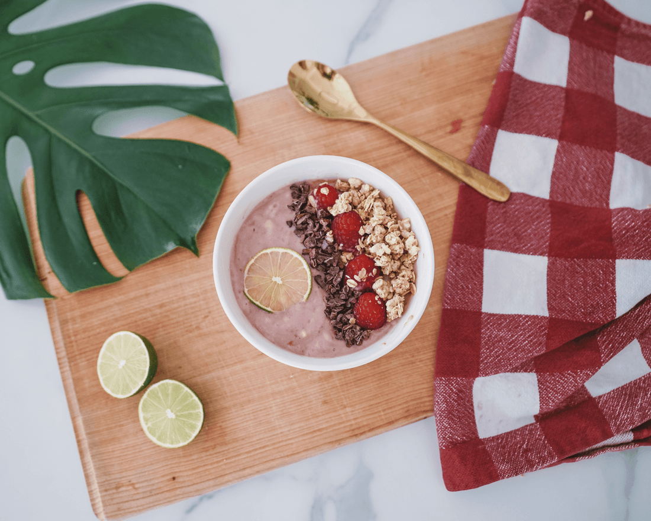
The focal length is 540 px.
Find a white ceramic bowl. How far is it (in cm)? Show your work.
Pixel: (308, 173)
Opposite edges: (234, 200), (420, 316)
Apparent size = √((420 - 234)² + (316 - 200)²) = 219 px
Physical size ≈ 13.9 cm
Distance from the camera = focal length · physical size / apparent size = 540 · 13.9 / 219 = 34.3 cm
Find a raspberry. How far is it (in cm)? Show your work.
Pixel: (347, 230)
Opposite edges: (345, 251), (348, 212)
Apparent size = √((348 - 345)² + (251 - 212)²) = 39 px
Physical size ≈ 2.5 cm
Distance from the camera = focal length · physical size / apparent size = 540 · 2.5 / 39 = 34.6 cm
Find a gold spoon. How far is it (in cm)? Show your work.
Pixel: (345, 106)
Opposite edges: (289, 71), (508, 196)
Apparent size = √((508 - 289)² + (196 - 71)²) = 252 px
Physical size ≈ 18.4 cm
Distance from the camera = focal length · physical size / apparent size = 540 · 18.4 / 252 = 39.4 cm
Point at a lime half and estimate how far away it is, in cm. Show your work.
Pixel: (170, 414)
Opposite edges: (156, 383), (186, 444)
Apparent size = √((186 - 156)² + (444 - 383)²) = 68 px
Physical size ≈ 4.6 cm
Distance from the camera = focal length · physical size / apparent size = 540 · 4.6 / 68 = 36.5 cm
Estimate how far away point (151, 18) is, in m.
0.418
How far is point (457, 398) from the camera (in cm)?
37.3
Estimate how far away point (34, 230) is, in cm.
39.6
